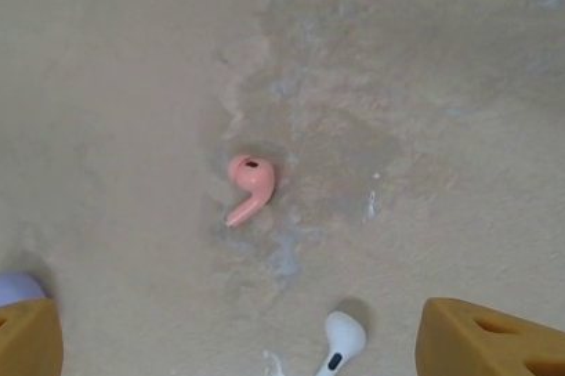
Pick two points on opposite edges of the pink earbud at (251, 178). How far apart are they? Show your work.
True size ~ 2.5 cm
Endpoints: (250, 216), (252, 157)
Apparent size = sqrt((252 - 250)**2 + (216 - 157)**2) = 59 px
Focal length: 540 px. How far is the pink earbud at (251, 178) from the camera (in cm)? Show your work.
Depth = focal length * true size / apparent size = 540 * 2.5 / 59 = 22.9 cm
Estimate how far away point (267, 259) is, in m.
0.228
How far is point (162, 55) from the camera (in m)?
0.269
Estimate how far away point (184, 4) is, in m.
0.266
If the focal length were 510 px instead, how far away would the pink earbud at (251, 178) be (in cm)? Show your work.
Depth = focal length * true size / apparent size = 510 * 2.5 / 59 = 21.6 cm
